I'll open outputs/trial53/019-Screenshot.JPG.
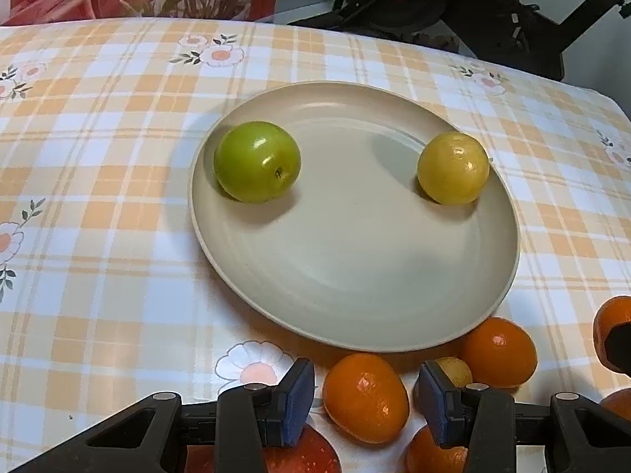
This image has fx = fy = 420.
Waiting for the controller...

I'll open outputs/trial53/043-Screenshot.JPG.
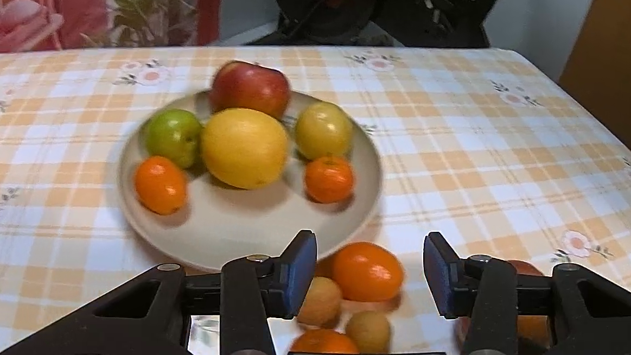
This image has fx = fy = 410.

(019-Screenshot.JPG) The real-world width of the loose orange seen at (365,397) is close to 0.03 m.
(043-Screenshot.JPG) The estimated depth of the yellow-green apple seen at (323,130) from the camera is 0.30 m.
